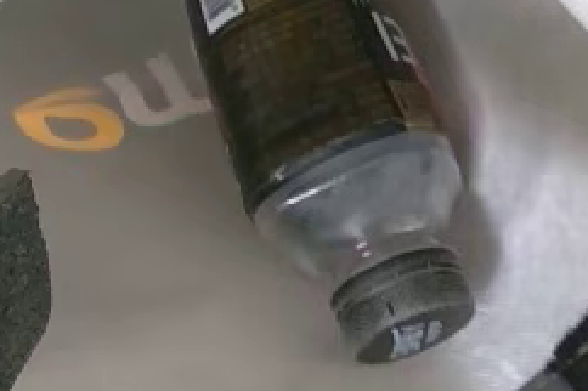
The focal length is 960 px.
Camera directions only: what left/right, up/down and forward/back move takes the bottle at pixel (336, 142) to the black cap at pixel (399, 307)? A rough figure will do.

Right by 19 millimeters, down by 46 millimeters, back by 12 millimeters

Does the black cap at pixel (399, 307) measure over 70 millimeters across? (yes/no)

No

